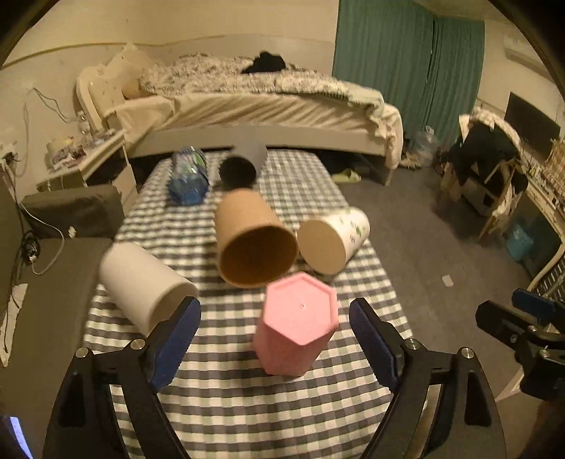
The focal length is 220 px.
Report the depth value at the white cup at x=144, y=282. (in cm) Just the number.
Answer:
16.0
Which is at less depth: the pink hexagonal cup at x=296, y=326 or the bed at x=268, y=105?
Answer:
pink hexagonal cup
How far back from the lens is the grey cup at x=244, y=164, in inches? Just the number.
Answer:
14.2
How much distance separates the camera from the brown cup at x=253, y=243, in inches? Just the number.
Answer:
11.1
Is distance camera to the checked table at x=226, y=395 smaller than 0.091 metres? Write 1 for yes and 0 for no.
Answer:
0
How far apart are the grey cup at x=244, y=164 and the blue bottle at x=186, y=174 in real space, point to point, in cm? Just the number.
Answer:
10.6
